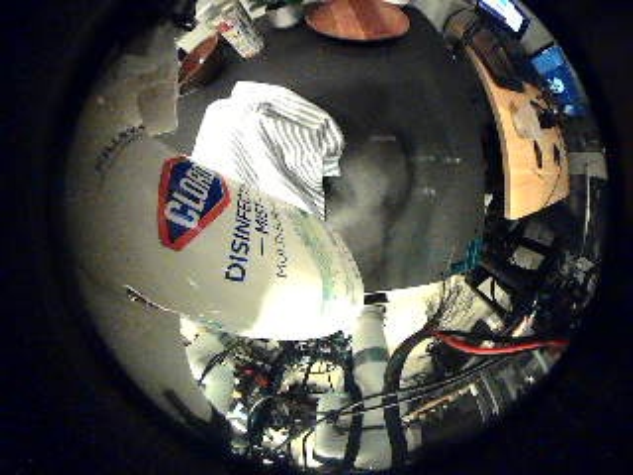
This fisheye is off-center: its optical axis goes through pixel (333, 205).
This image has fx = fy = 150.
Tell me how far it is between pixel (388, 165) and pixel (311, 181). Measure in inches. Number only.
Answer:
5.7
Checking: how far is pixel (301, 153) from my camera right now? Measure in inches. Number only.
Answer:
8.2
Is pixel (359, 319) more in the foreground than pixel (359, 171)?
Answer:
No.
